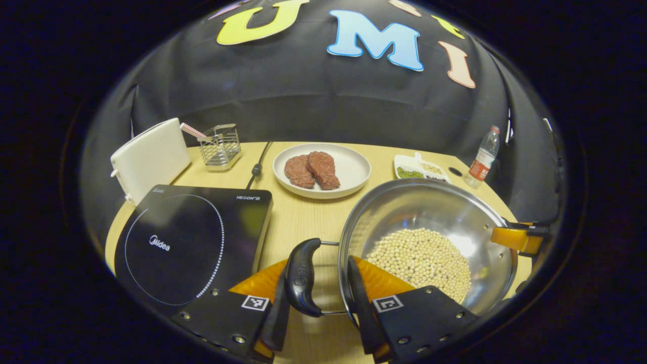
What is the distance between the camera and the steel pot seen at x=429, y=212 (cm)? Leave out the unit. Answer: 23.0
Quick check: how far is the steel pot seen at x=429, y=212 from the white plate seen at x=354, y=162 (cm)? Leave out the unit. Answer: 23.8
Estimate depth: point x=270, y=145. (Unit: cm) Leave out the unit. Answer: 49.9
